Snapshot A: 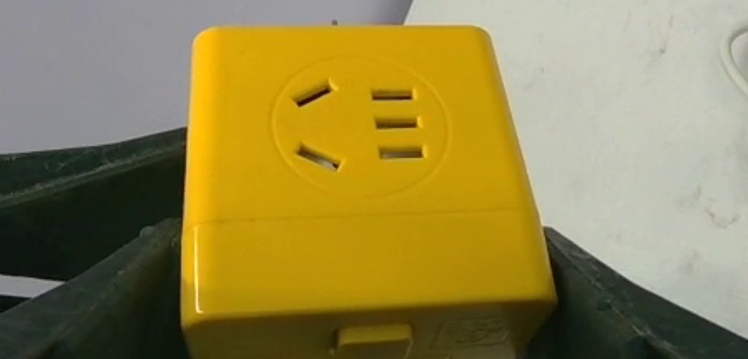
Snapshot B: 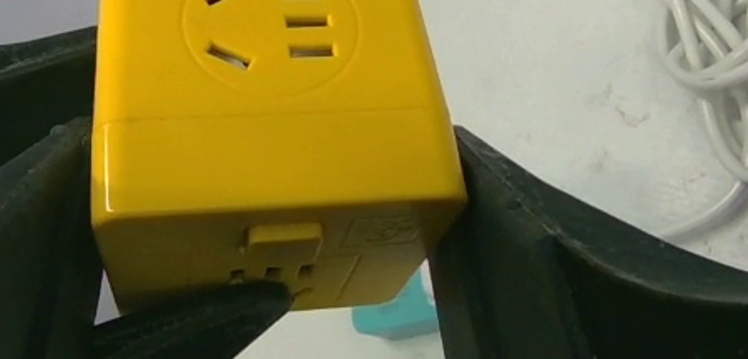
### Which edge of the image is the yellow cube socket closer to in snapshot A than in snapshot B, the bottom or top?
bottom

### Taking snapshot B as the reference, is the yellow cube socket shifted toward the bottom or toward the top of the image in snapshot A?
toward the bottom

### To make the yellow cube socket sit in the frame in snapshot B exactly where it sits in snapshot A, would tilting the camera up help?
yes

